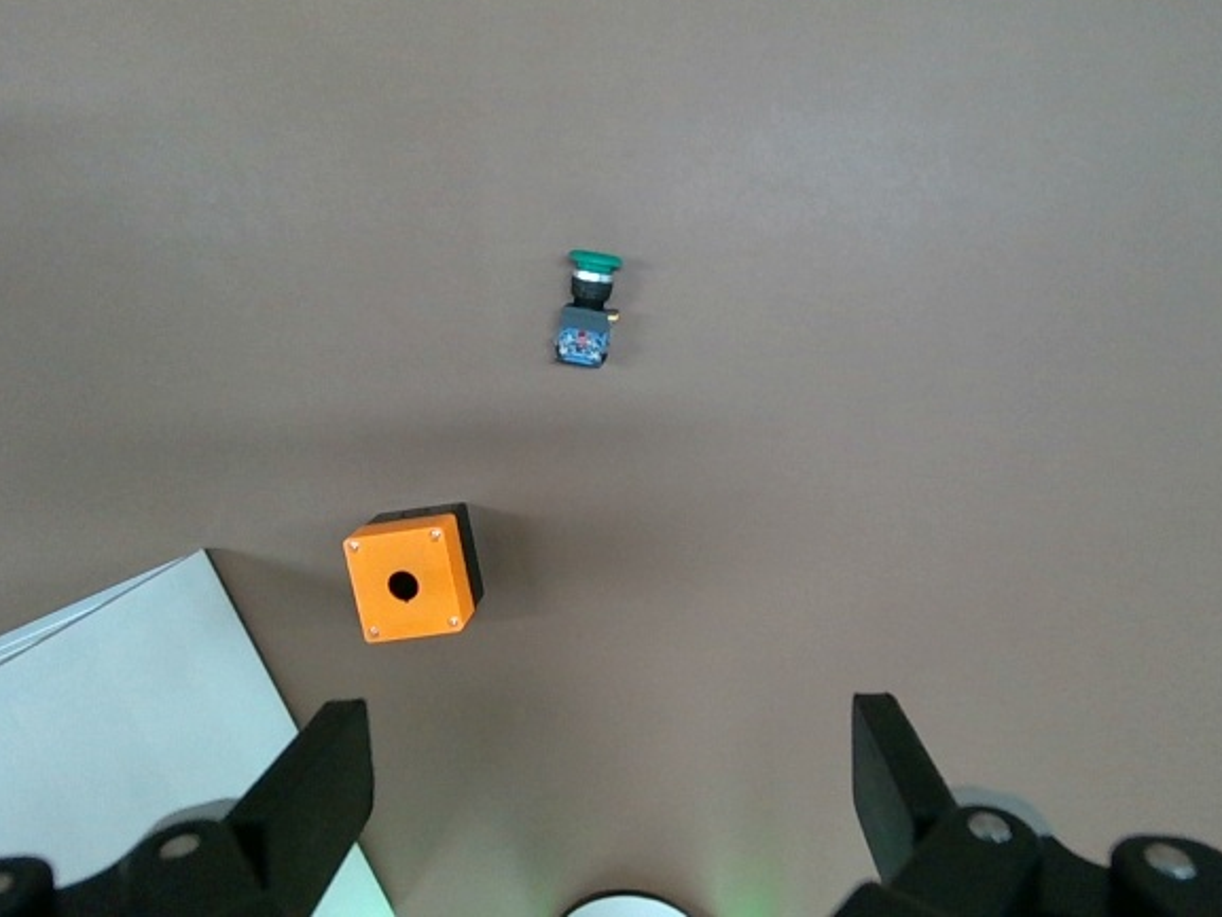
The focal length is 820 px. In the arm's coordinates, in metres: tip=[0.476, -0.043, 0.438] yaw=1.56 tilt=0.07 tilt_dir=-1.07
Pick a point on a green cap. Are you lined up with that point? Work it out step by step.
Green cap: at (598, 261)
Spot straight below the gripper: (681, 402)
Error right in the picture ≈ -0.055 m
Error up in the picture ≈ 0.102 m
Picture right, in the arm's axes = (cos(yaw), sin(yaw)) = (cos(1.56), sin(1.56)) = (0.011, 1.000)
Picture up, in the arm's axes = (-sin(yaw), cos(yaw)) = (-1.000, 0.011)
Move = error right · picture right + error up · picture up = -0.055 · (0.011, 1.000) + 0.102 · (-1.000, 0.011) = (-0.103, -0.054) m
Goal = tip + move = (0.476, -0.043) + (-0.103, -0.054) = (0.373, -0.097) m
Length of the move = √((-0.103)² + (-0.054)²) = 0.116 m
Lined up (within 0.02 m)? 0.116 ≥ 0.02, so no
